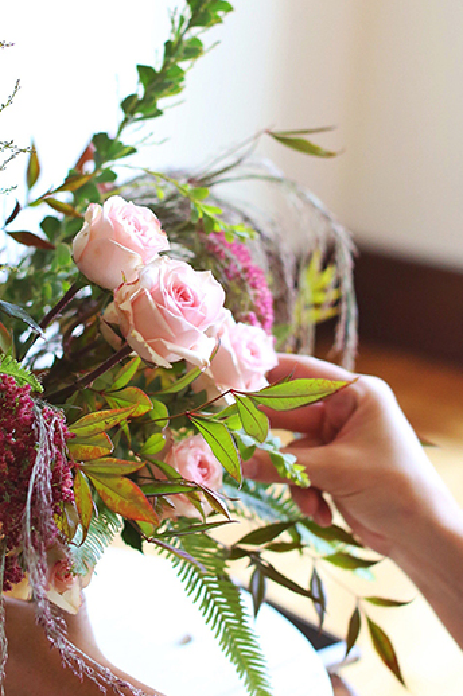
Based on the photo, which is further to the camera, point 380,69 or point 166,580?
point 380,69

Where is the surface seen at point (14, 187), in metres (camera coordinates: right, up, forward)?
(-0.14, 0.10, 0.72)

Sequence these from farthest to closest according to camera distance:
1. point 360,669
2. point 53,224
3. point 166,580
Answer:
point 360,669 > point 166,580 > point 53,224

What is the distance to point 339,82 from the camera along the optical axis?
3292mm

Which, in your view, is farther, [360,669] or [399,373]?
[399,373]

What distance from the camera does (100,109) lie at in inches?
90.7

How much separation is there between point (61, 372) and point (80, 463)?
6.7 inches

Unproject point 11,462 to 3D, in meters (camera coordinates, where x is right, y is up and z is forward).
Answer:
(-0.12, -0.06, 0.62)

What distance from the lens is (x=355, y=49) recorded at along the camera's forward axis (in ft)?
10.9

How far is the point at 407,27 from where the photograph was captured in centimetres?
325

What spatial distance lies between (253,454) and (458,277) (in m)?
2.58

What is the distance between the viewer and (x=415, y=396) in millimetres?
3096

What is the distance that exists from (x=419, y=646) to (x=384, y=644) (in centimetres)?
115

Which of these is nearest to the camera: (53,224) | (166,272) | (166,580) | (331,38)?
(166,272)

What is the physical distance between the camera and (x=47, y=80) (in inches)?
85.1

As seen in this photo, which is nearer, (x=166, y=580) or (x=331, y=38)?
(x=166, y=580)

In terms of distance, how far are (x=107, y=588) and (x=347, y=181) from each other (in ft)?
8.39

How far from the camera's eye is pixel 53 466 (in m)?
0.62

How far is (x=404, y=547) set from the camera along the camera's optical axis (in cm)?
98

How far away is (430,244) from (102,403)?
2.75 m

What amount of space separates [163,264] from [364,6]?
2770 mm

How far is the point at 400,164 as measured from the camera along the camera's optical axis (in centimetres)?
337

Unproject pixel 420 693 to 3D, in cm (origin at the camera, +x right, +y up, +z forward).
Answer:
(30, -56, 192)
